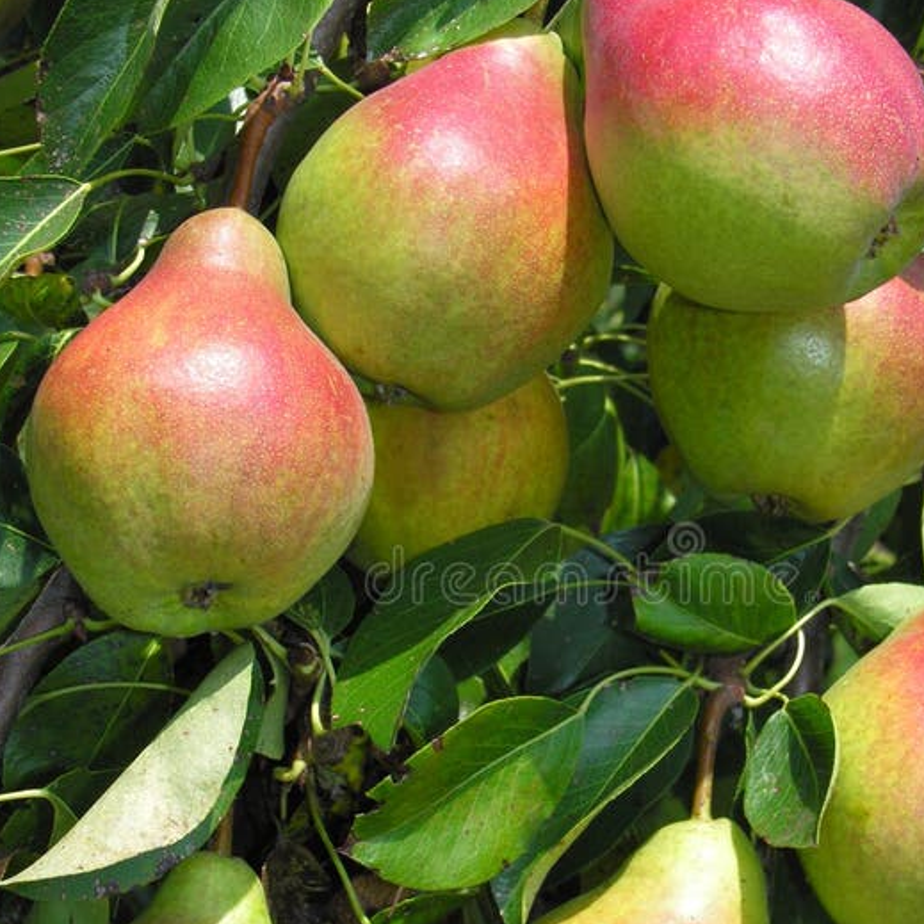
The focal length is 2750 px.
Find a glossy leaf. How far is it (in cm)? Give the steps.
Position in the image: (161, 793)
Edges: (64, 894), (259, 682)
Size in pixels = sqrt((259 - 64)^2 + (894 - 682)^2) = 288 px
True size ≈ 6.2 cm
Distance from the camera = focal length * true size / size in pixels = 2750 * 6.2 / 288 = 59.2 cm
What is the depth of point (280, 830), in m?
0.674
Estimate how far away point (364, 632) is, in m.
0.643
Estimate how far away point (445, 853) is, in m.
0.613
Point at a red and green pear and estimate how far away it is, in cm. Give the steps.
Position in the image: (200, 442)
Edges: (182, 634), (221, 207)
Size in pixels = sqrt((221 - 182)^2 + (634 - 207)^2) = 429 px
True size ≈ 8.9 cm
Distance from the camera = focal length * true size / size in pixels = 2750 * 8.9 / 429 = 57.1 cm
